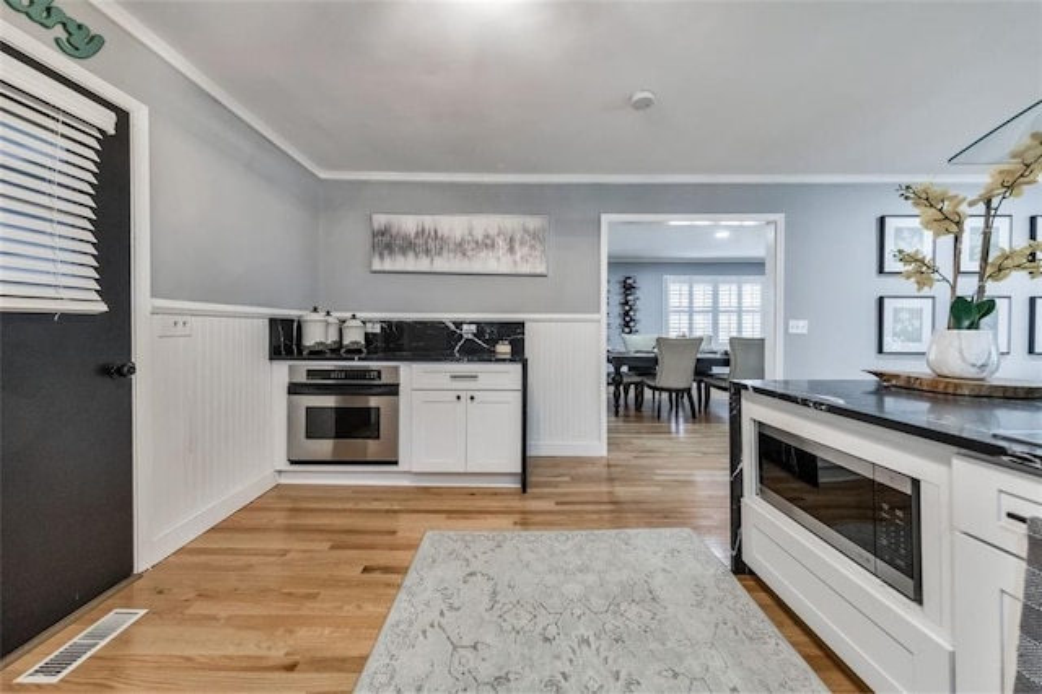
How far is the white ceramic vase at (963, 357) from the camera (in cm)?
143.9
